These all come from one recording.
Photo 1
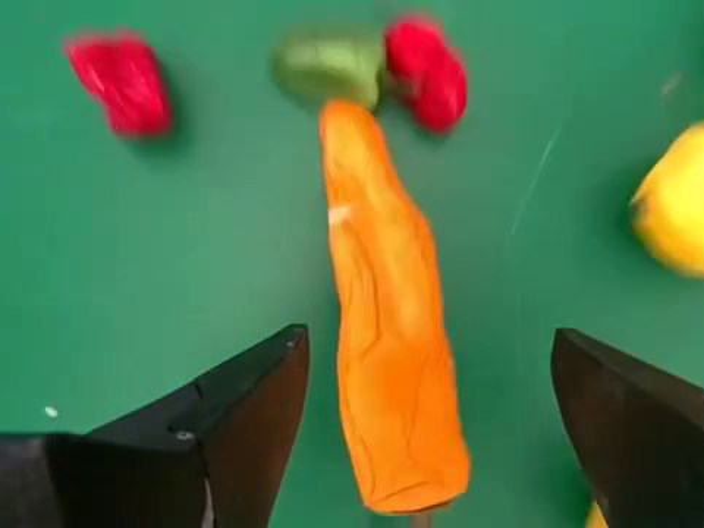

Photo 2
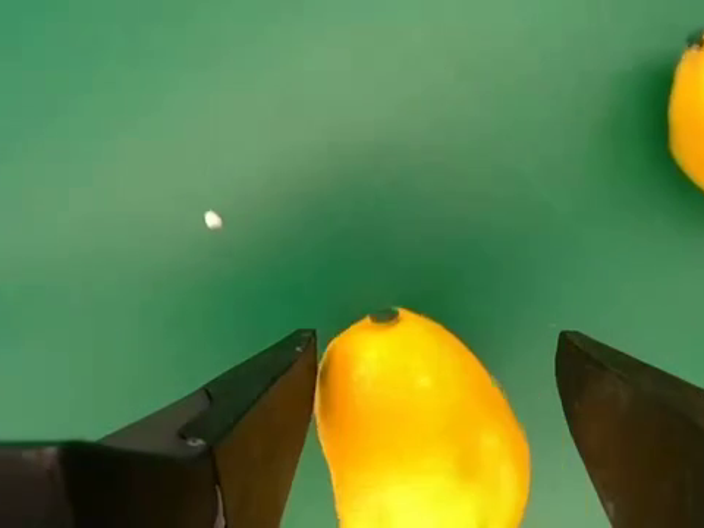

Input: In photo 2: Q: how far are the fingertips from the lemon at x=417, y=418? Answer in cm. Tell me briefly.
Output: About 1.5 centimetres from the lemon at x=417, y=418.
